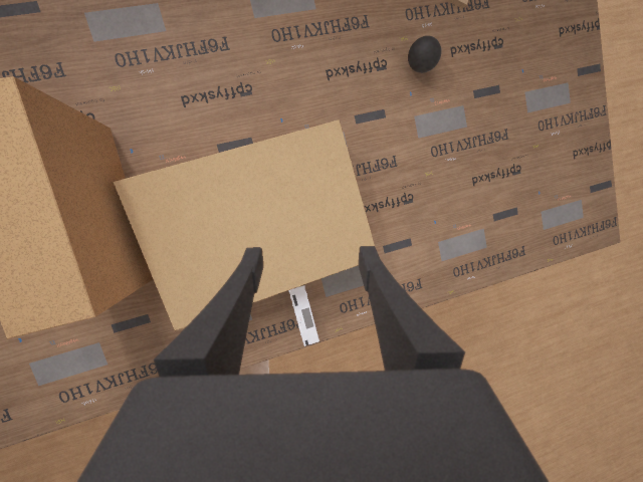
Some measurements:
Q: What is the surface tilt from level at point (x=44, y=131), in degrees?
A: 90 degrees
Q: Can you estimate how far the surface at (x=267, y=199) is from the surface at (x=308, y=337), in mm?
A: 193 mm
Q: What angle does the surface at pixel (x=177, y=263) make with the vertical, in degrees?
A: 90 degrees
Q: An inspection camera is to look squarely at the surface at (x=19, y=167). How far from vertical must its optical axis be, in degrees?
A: 0 degrees
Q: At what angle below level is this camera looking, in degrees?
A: 77 degrees
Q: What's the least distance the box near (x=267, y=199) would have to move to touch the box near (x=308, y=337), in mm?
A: 7 mm
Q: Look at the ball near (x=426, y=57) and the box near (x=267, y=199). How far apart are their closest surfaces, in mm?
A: 140 mm
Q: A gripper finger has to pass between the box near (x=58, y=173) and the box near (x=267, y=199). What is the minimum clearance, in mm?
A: 7 mm
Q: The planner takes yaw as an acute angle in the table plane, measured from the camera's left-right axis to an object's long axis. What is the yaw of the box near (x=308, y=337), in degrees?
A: 76 degrees
